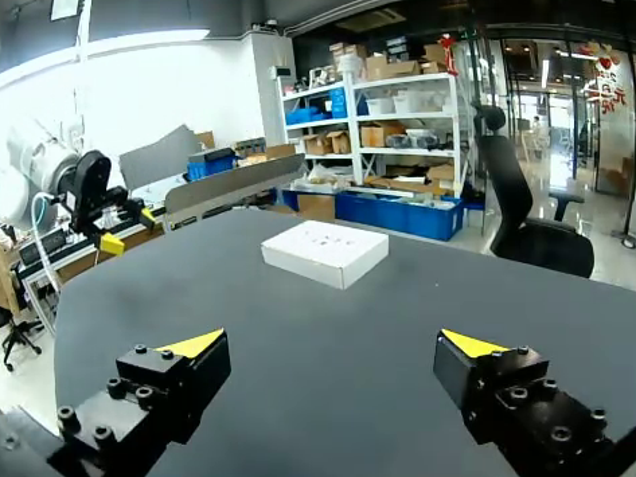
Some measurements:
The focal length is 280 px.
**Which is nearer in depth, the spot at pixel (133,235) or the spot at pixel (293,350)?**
the spot at pixel (293,350)

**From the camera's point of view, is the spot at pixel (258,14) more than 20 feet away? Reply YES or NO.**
NO

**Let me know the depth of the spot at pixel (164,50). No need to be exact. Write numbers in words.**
eight feet

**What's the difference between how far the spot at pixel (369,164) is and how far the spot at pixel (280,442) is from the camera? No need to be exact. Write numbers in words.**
ten feet

